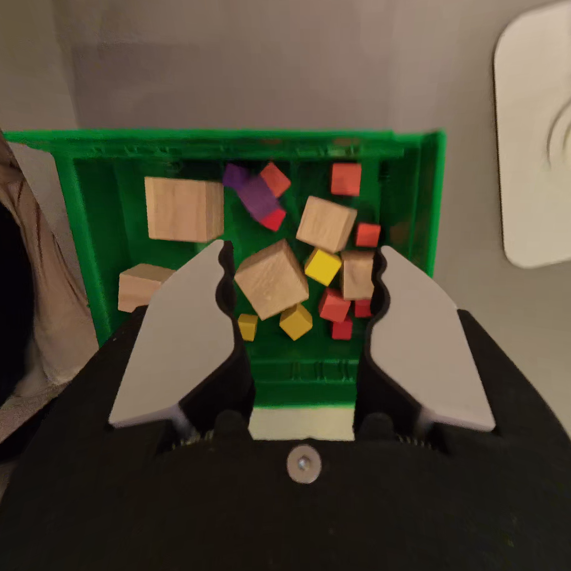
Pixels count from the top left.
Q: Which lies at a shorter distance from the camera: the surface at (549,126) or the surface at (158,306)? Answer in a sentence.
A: Comparing the surface at (549,126) and the surface at (158,306), the smaller distance from the camera belongs to the surface at (158,306).
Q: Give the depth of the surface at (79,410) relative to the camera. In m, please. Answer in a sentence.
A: The surface at (79,410) lies at roughly 0.065 meters from the camera.
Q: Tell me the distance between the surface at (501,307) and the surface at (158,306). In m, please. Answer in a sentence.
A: As the crow flies, the surface at (501,307) to the surface at (158,306) is 0.354 meters.
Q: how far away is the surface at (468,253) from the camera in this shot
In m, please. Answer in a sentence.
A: In this image, the depth of the surface at (468,253) is roughly 0.289 meters.
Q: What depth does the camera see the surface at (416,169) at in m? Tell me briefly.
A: The surface at (416,169) sits 0.196 meters from the camera.
